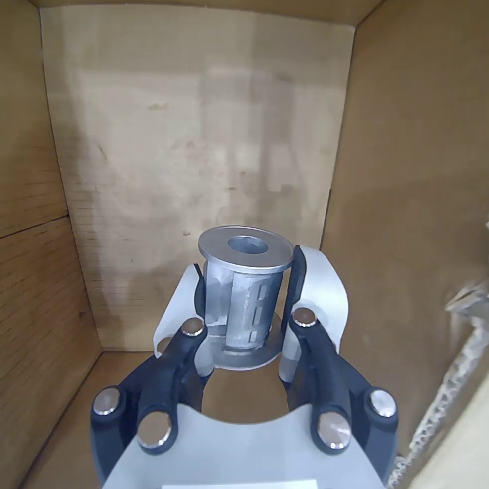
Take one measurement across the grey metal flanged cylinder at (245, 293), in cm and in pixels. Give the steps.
Actual span ≈ 6.9 cm
Opposite edges: (245, 226), (245, 369)
Span in pixels = 369 - 226 = 143 px
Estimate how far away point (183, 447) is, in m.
0.056
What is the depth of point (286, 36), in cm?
16.1
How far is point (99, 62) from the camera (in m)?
0.157
